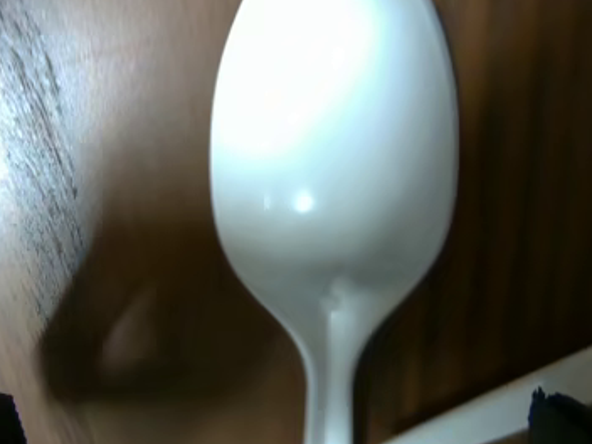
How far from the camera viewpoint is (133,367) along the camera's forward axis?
100 mm

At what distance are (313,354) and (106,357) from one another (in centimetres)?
3.8

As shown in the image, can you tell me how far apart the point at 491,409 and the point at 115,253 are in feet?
0.253

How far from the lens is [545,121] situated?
8.6 cm

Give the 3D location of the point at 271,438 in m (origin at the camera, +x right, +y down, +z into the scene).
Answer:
(-0.005, 0.043, 0.108)

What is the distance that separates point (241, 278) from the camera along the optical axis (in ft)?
0.308

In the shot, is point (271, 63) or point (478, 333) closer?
point (271, 63)

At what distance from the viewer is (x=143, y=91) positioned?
0.266ft

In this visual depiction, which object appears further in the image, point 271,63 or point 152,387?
point 152,387

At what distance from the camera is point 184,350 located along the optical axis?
0.325 ft

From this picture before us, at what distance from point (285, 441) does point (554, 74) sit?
0.267 feet

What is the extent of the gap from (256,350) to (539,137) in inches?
2.35

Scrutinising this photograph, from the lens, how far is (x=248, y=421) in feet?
0.349

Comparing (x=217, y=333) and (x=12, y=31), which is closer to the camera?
(x=12, y=31)

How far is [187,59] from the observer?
3.14 inches

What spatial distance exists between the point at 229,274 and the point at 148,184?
2.1 cm

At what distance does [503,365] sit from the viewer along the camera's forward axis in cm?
10.4

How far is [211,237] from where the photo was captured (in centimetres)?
9.1

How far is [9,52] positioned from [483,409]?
4.07 inches

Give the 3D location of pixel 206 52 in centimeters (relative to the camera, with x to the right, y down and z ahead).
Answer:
(-1.3, -2.5, 8.0)

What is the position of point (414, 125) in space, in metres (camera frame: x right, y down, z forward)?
(0.018, -0.015, 0.085)
